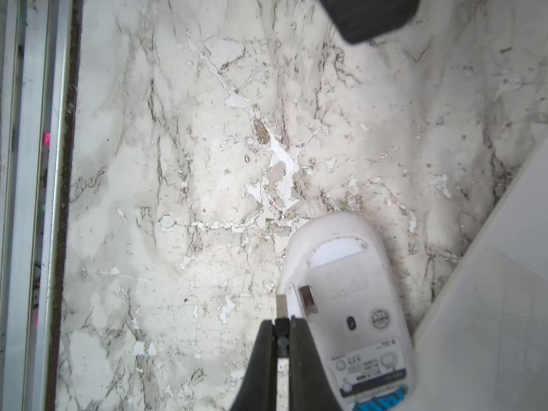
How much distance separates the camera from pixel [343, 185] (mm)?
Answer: Approximately 152mm.
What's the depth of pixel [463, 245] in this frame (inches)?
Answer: It's 5.5in away.
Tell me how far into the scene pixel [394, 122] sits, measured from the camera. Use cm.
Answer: That's 14.6cm.
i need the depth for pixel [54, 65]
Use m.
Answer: 0.186m or so.
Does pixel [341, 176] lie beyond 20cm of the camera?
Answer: no
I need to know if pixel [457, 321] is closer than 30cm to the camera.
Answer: yes
